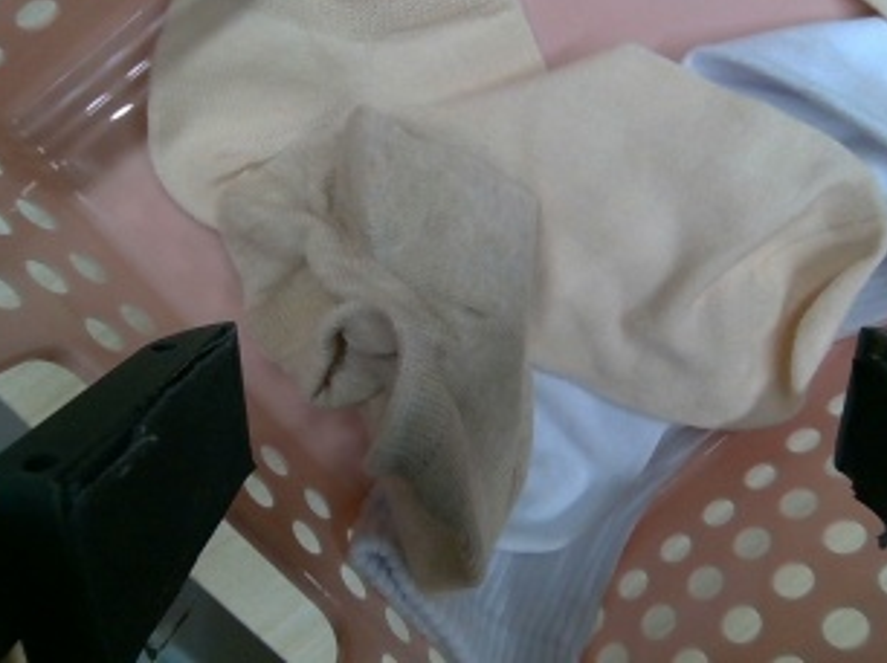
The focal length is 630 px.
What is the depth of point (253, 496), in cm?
13.3
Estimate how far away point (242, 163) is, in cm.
15.4
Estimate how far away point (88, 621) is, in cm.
6.1
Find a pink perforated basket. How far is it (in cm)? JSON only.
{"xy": [42, 262], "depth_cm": 12.5}
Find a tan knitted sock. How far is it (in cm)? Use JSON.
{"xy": [378, 227], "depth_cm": 13.1}
